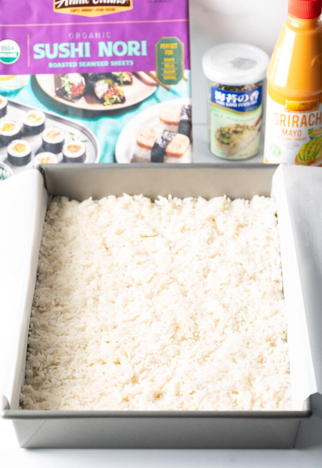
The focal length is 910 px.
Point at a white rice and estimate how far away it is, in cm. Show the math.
Position in the image: (159, 307)
Opposite edges: (32, 317), (282, 298)
Size in the image = sqrt((282 - 32)^2 + (317 - 298)^2) = 251 px
Real size: about 19.8 cm
Distance = focal length * real size / size in the image = 910 * 19.8 / 251 = 71.8 cm
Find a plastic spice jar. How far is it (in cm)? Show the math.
Position in the image: (235, 98)
Opposite edges: (234, 159), (235, 43)
Size in the image = sqrt((235 - 234)^2 + (159 - 43)^2) = 116 px
Real size: about 10.7 cm
Distance = focal length * real size / size in the image = 910 * 10.7 / 116 = 83.9 cm
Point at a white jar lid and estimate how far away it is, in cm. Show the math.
Position in the image: (235, 64)
Opposite edges: (202, 64), (267, 64)
Size in the image = 267 - 202 = 65 px
Real size: about 6.0 cm
Distance = focal length * real size / size in the image = 910 * 6.0 / 65 = 84.0 cm
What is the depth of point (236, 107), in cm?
83.3
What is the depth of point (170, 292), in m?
0.731
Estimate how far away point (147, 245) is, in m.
0.770
